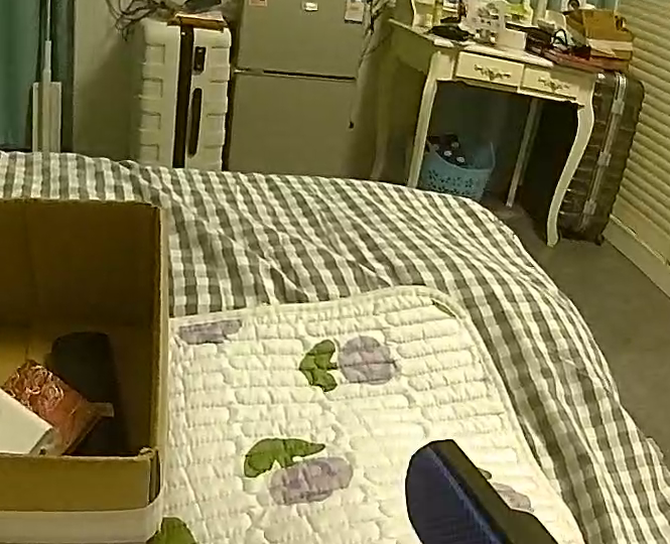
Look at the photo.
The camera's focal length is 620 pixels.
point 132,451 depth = 35.0 cm
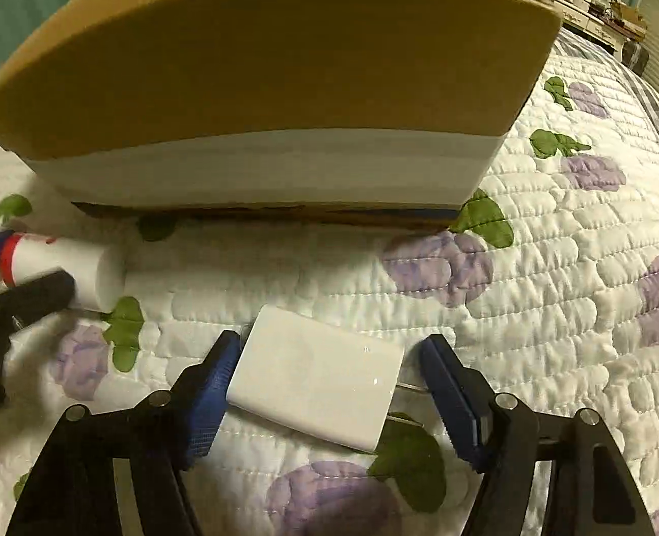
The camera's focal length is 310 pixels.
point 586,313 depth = 9.6 cm
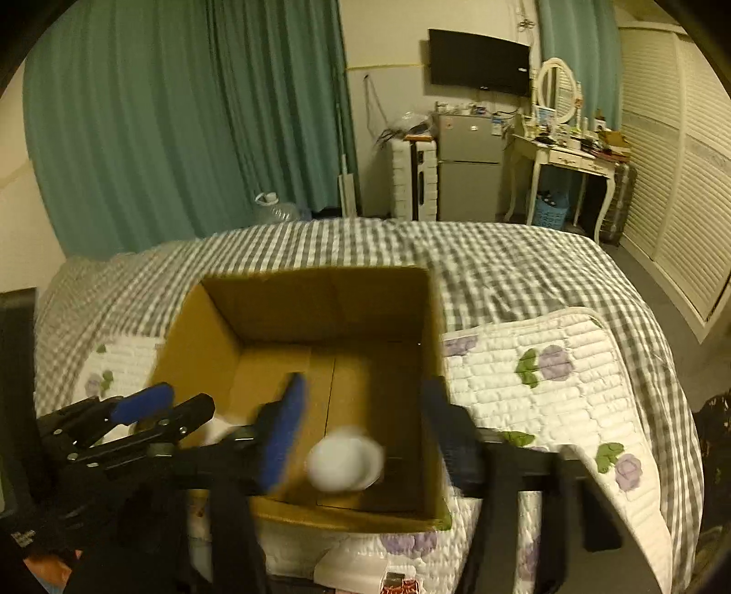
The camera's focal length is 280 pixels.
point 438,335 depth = 17.9 cm
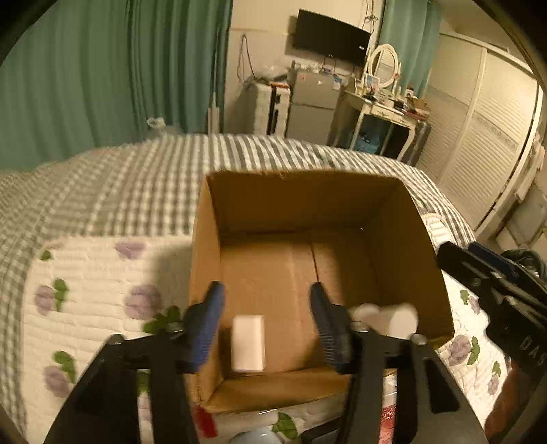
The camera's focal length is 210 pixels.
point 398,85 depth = 151.2 cm
